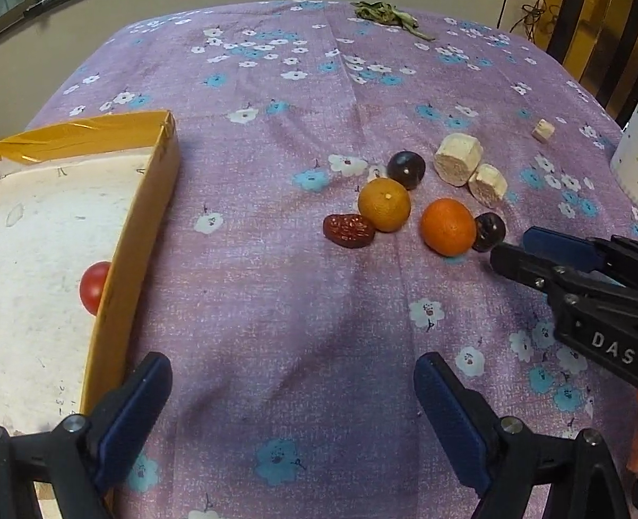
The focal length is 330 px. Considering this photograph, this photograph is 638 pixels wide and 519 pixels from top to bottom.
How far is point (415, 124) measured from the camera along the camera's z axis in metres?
0.26

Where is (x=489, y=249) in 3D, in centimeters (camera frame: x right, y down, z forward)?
(11.1, -0.6, 19.3)

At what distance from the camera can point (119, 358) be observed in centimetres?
13.3

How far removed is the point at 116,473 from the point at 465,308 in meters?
0.18

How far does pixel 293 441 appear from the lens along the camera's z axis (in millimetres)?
135

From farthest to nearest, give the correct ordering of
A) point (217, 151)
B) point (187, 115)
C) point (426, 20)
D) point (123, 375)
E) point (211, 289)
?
1. point (426, 20)
2. point (187, 115)
3. point (217, 151)
4. point (211, 289)
5. point (123, 375)

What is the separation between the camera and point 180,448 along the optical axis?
126 millimetres

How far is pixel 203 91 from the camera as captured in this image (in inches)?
11.25

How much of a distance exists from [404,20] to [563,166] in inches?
13.58

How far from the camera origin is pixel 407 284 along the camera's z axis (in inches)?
7.14

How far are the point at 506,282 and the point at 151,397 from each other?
20.1cm

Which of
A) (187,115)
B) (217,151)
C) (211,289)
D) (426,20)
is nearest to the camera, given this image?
(211,289)

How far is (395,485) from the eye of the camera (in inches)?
4.89

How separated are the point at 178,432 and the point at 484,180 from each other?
237mm

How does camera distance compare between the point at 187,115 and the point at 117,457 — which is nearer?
the point at 117,457

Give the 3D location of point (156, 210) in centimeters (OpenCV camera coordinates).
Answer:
(-9.9, -3.1, 18.1)

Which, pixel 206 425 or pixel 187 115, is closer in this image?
pixel 206 425

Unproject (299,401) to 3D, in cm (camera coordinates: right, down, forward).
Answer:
(-0.8, 6.7, 14.5)

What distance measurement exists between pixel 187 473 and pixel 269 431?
0.05m

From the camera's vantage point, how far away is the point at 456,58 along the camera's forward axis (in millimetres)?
372

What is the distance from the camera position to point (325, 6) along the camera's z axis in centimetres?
45.7

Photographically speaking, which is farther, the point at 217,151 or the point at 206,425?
the point at 217,151

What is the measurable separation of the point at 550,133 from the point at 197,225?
13.78 inches
